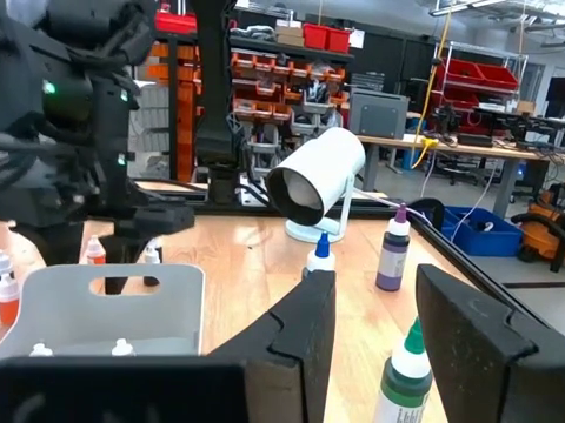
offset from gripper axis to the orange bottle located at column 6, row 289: 32.1 cm to the left / 13.5 cm down.
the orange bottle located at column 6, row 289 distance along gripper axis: 20.8 cm.
